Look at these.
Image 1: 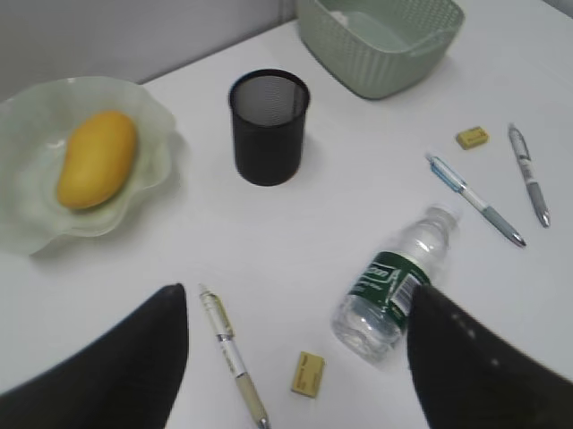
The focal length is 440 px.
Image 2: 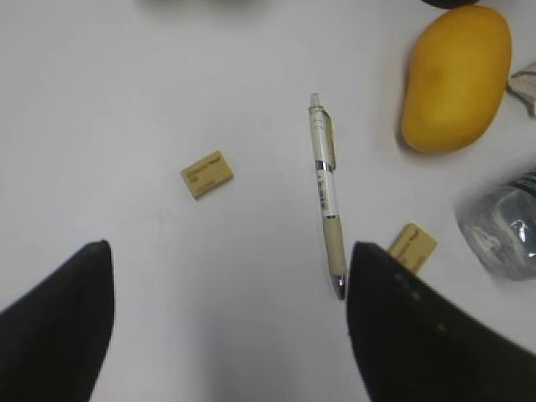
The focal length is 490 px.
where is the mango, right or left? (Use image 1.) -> left
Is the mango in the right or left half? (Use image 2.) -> right
